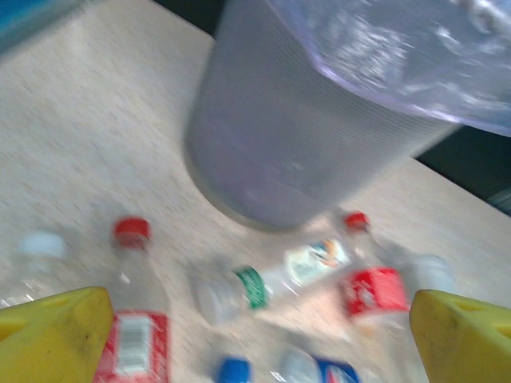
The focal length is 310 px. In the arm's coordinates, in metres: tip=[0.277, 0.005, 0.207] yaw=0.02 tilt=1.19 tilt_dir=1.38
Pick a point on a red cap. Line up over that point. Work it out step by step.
Red cap: pixel (132, 230)
Where the gripper would land: (156, 370)
Gap right in the picture ≈ -0.037 m
Gap up in the picture ≈ 0.098 m
Picture right, in the arm's axes = (cos(yaw), sin(yaw)) = (cos(0.02), sin(0.02)) = (1.000, 0.020)
Picture up, in the arm's axes = (-sin(yaw), cos(yaw)) = (-0.020, 1.000)
Move = gap right * picture right + gap up * picture up = -0.037 * (1.000, 0.020) + 0.098 * (-0.020, 1.000) = (-0.039, 0.097) m
Goal = tip + move = (0.277, 0.005) + (-0.039, 0.097) = (0.238, 0.102) m
Length of the move = sqrt((-0.039)^2 + 0.097^2) = 0.105 m
Lined up already (within 0.02 m)? 0.105 >= 0.02, so no
